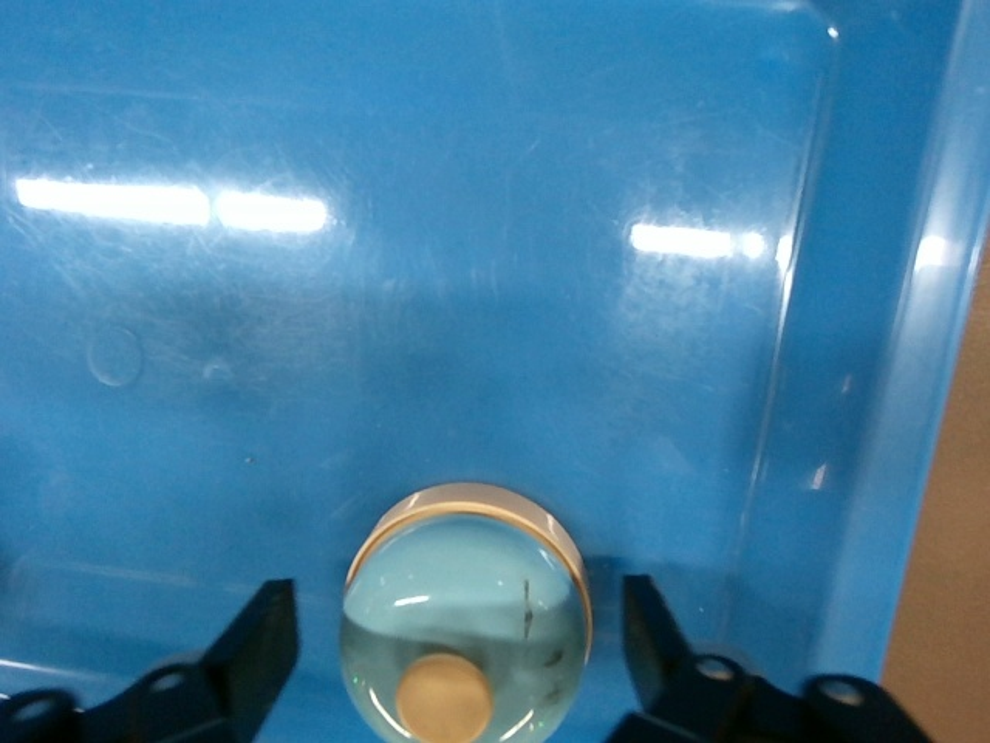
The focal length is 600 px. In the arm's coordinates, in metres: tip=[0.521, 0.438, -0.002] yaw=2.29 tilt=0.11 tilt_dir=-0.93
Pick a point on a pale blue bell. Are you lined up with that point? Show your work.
Pale blue bell: pixel (464, 619)
Where the gripper would land: (459, 592)
Error right in the image ≈ 0.007 m
Error up in the image ≈ 0.011 m (measured parallel to the ground, though from here the point appears below the landing spot)
Image right, in the arm's axes = (cos(yaw), sin(yaw)) = (cos(2.29), sin(2.29)) = (-0.659, 0.752)
Image up, in the arm's axes = (-sin(yaw), cos(yaw)) = (-0.752, -0.659)
Move = error right × image right + error up × image up = 0.007 × (-0.659, 0.752) + 0.011 × (-0.752, -0.659) = (-0.013, -0.002) m
New position = tip + move = (0.521, 0.438) + (-0.013, -0.002) = (0.508, 0.436) m
Length of the move = √((-0.013)² + (-0.002)²) = 0.013 m
Lined up (within 0.02 m)? 0.013 < 0.02, so yes
